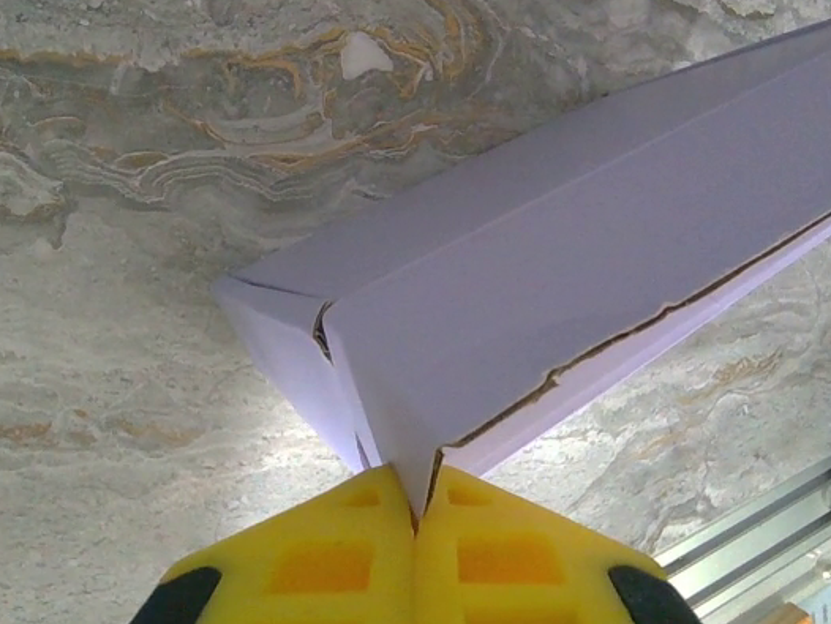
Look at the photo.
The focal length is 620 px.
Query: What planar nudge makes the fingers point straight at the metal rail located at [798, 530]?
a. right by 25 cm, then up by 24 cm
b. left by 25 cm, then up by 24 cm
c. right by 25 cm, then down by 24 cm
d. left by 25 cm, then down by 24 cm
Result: c
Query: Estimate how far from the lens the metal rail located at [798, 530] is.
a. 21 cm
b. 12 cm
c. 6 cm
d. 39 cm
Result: d
